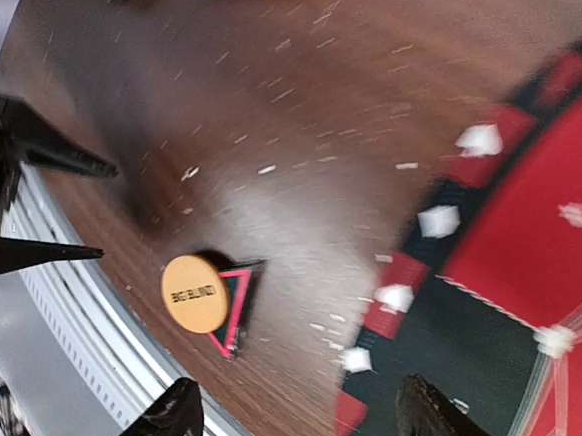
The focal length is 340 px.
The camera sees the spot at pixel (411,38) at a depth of 0.14 m.
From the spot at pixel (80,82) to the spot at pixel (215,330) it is 0.24 m.
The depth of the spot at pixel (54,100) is 0.26 m.
